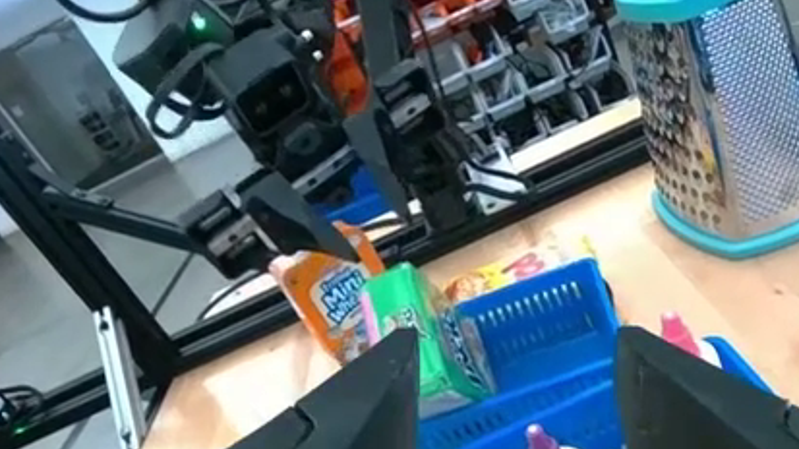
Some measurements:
Query: The basket @ [548, 320], relative to the gripper: left side or right side? Tell me briefly.
Result: right
Query: Looking down the gripper's axis, how far ahead of the tips is the orange packet @ [320, 279]? In mm, please. Tell me briefly.
Result: 350 millimeters.
Query: I need the approach-axis distance from the fingertips to the basket @ [548, 320]. In mm, please. Tell me briefly.
Result: 287 millimeters forward.
Query: Should the hand be moved left or right to match up with the orange packet @ [320, 279]? Tell me briefly.
Result: Left, no doubt.
